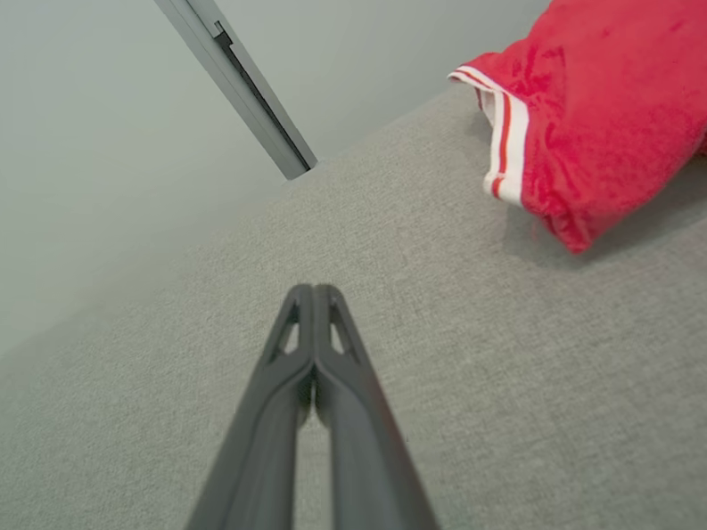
Estimate the distance between the camera and the spot at <656, 271>. Report lengths in inches.
Approximately 7.3 inches
closer one? the spot at <142, 132> / the spot at <69, 23>
The spot at <69, 23>
Depth reading at the spot at <668, 90>, in inches?
Approximately 7.2 inches
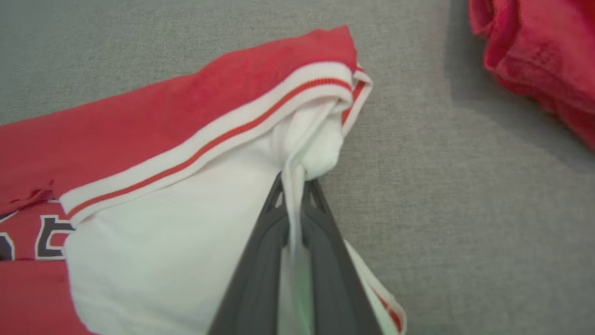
Estimate the distance between the camera and the spot at <380, 106>. Report lengths in inches.
Approximately 5.6 inches
closer one? the spot at <419, 30> / the spot at <554, 204>
The spot at <554, 204>
Depth reading at the spot at <95, 95>, in inches?
Approximately 6.3 inches
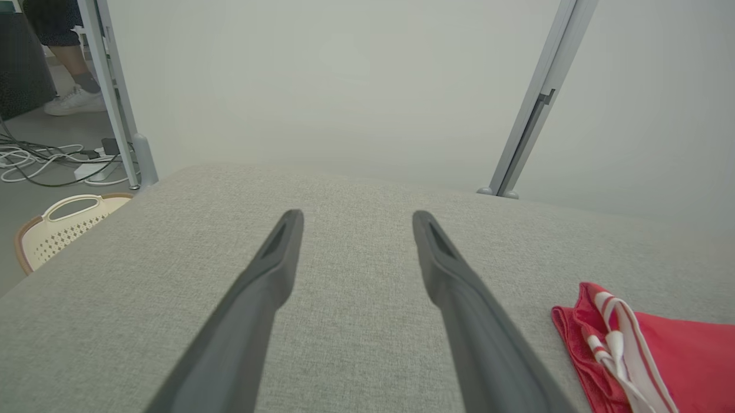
Estimate the distance between the camera and the spot at <122, 361>. Report lengths in inches.
Approximately 7.6 inches
closer one? the spot at <72, 47> / the spot at <200, 47>
The spot at <200, 47>
Depth reading at the spot at <464, 243>, in inches?
Approximately 13.2 inches
